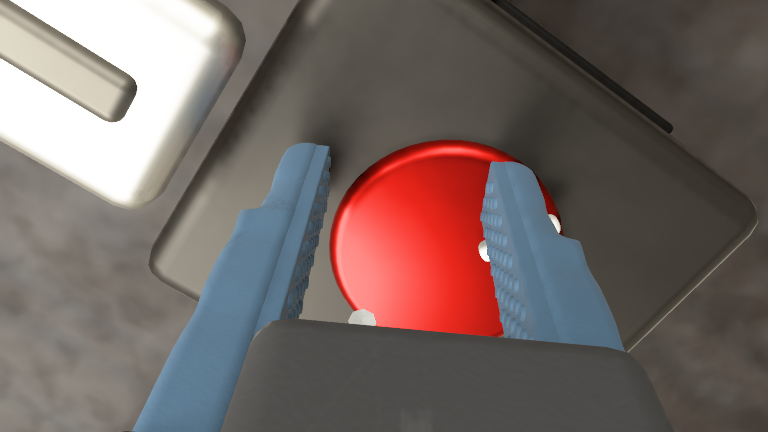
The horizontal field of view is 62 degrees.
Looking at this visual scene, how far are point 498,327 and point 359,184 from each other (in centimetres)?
5.9

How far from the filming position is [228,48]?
5.35 inches

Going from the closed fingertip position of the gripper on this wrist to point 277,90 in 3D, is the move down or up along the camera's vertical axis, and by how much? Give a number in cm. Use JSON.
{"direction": "up", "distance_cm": 2.3}

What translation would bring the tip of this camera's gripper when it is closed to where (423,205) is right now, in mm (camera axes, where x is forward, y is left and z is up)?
(3, -4, -6)

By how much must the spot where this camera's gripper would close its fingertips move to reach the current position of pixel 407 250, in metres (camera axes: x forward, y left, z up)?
(0.009, 0.000, -0.018)

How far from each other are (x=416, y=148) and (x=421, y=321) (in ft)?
0.17

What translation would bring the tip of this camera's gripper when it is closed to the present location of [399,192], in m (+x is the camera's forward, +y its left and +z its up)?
(0.002, 0.002, -0.003)

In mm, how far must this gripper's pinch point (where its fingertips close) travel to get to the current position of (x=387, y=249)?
21

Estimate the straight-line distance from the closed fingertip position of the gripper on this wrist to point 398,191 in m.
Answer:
0.004

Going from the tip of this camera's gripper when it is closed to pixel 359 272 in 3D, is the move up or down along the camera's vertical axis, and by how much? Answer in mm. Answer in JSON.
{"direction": "down", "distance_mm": 25}

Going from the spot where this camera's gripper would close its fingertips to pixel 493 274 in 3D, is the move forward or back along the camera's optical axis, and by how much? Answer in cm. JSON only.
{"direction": "back", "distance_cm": 2.4}

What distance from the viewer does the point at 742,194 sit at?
0.584 feet

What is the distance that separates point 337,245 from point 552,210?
59 mm

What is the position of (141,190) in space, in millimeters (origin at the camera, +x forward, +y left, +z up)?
(148, 56, 6)

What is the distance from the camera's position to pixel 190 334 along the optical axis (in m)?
0.10

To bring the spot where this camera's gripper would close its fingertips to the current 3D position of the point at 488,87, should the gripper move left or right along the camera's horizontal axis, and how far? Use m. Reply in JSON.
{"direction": "right", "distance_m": 0.020}

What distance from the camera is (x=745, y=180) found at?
1.028ft

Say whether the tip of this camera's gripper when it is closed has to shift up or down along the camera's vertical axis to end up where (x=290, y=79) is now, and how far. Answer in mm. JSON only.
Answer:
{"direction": "up", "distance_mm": 26}

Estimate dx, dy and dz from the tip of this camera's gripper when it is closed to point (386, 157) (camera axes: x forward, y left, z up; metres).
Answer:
(0.001, 0.005, 0.007)

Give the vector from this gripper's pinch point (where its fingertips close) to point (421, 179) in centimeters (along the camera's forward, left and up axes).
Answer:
(0.0, -0.4, 0.1)
